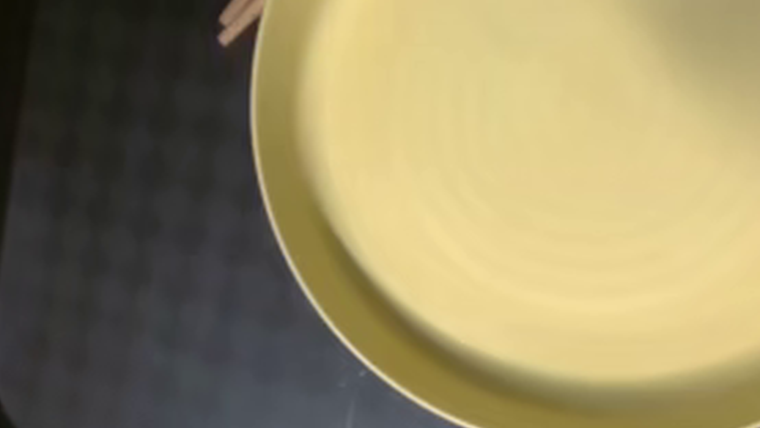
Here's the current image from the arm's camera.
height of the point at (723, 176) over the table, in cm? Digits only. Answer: 0.0
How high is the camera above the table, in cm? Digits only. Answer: 25.9
